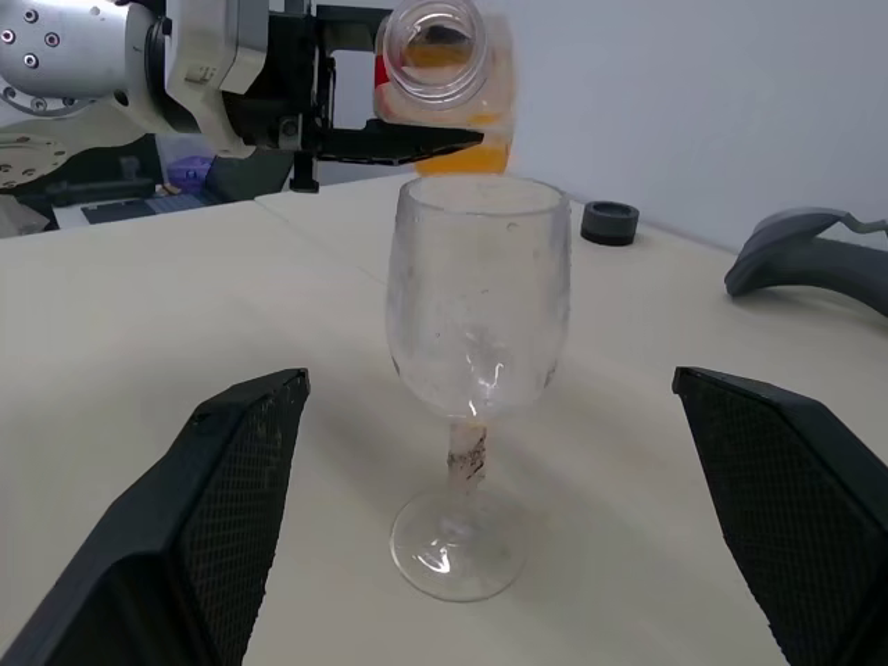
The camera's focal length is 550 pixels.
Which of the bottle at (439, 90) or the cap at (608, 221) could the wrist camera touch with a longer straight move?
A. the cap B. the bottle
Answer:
A.
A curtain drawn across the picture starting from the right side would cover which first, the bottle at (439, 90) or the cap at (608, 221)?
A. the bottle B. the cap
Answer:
B.
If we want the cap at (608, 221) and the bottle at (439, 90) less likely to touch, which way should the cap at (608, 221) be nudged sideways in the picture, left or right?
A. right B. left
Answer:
A.
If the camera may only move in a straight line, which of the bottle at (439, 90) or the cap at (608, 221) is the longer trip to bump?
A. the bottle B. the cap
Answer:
B.
